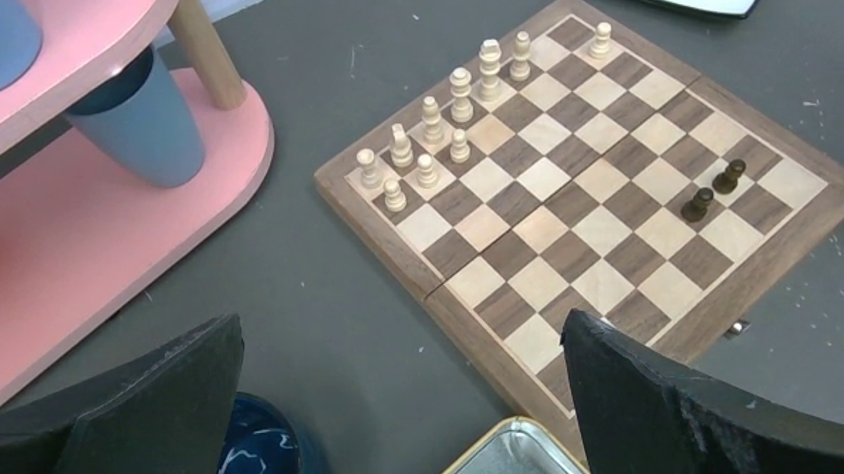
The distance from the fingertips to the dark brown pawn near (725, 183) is 34 cm.
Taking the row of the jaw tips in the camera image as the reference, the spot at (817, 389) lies below it.
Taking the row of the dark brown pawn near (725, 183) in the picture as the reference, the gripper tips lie below it.
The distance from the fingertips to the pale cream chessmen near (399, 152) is 29 cm.
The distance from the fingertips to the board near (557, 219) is 28 cm.
